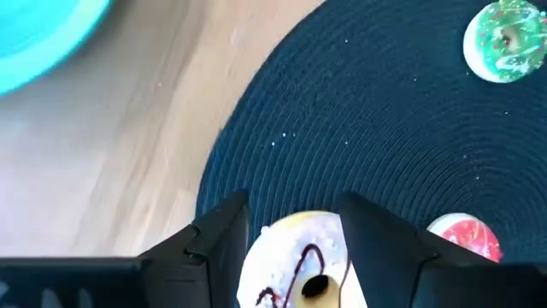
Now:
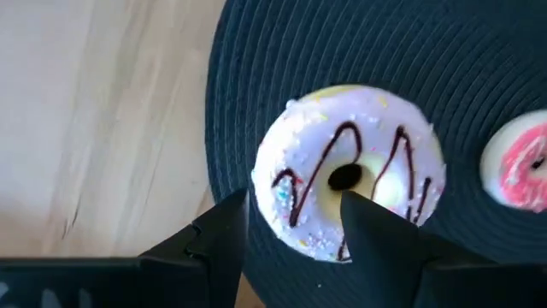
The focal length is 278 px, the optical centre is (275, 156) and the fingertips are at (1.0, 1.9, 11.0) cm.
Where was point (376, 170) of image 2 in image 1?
[338, 279]
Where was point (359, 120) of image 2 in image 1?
[319, 241]
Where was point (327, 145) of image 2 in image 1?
[297, 264]
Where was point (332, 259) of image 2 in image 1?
out of view
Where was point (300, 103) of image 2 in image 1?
[272, 228]
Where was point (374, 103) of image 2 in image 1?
[328, 228]
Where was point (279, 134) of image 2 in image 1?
[258, 256]
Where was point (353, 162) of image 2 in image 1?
[320, 274]
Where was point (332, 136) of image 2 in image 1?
[300, 257]
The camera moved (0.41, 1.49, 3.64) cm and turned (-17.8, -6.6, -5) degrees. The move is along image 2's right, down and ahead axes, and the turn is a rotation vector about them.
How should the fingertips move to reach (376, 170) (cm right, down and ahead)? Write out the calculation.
Same point in image 1: (338, 279)
Lens distortion: small
Without the rotation = (338, 279) rotated by (17.8, 6.6, 5) degrees = (359, 194)
Shift in y = 194 − 170 = 24 px
Pixels from centre = 194 − 156 = 38 px
Depth = (focal length × move down − pixels from centre × move ahead) / shift = (278 × 1.49 − 38 × 3.64) / 24 = (414.22 − 138.32) / 24 = 275.9 / 24 = 11.5 cm
Right of the camera = (x − centre x) × depth / focal length = (376 − 275) × 11.5 / 278 = 4.2 cm
Down from the camera = (y − centre y) × depth / focal length = (170 − 156) × 11.5 / 278 = 0.6 cm
Offset = (right, down, depth) − fingertips = (4.2, 0.6, 11.5) − (1.0, 1.9, 11.0) = (3.2, -1.3, 0.5) cm
Between the fingers? maybe
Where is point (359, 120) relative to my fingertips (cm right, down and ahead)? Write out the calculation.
Same point in image 1: (319, 241)
Lens distortion: small
Without the rotation = (319, 241) rotated by (17.8, 6.6, 5) degrees = (346, 158)
Shift in y = 158 − 120 = 38 px
Pixels from centre = 158 − 156 = 2 px
Depth = (focal length × move down − pixels from centre × move ahead) / shift = (278 × 1.49 − 2 × 3.64) / 38 = (414.22 − 7.28) / 38 = 406.94 / 38 = 10.7 cm
Right of the camera = (x − centre x) × depth / focal length = (359 − 275) × 10.7 / 278 = 3.2 cm
Down from the camera = (y − centre y) × depth / focal length = (120 − 156) × 10.7 / 278 = -1.4 cm
Offset = (right, down, depth) − fingertips = (3.2, -1.4, 10.7) − (1.0, 1.9, 11.0) = (2.2, -3.3, -0.3) cm
Between the fingers? no
